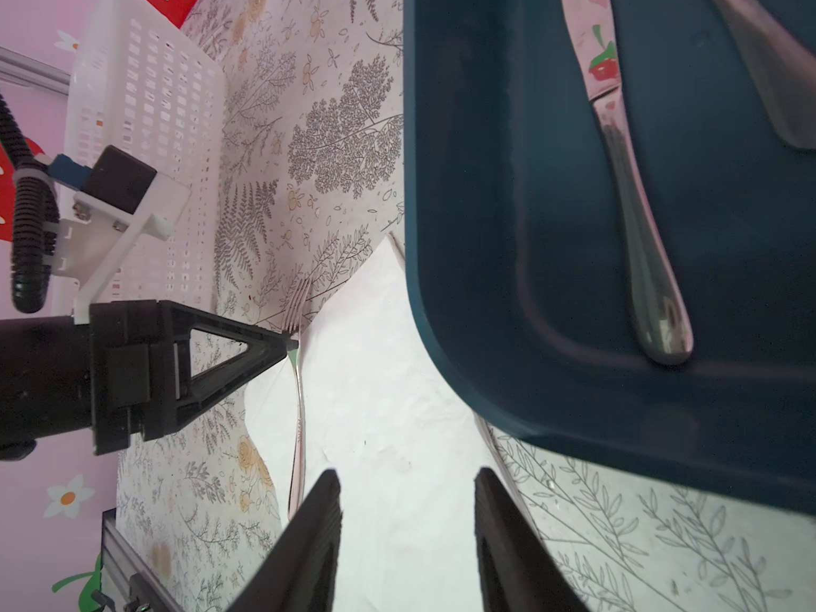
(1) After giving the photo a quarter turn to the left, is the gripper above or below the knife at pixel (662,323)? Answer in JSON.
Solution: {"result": "below"}
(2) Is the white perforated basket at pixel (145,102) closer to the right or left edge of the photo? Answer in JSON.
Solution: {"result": "left"}
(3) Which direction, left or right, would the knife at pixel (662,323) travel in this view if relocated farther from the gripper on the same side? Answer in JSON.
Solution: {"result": "right"}
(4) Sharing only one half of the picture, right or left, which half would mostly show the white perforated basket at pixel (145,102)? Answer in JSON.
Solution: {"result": "left"}
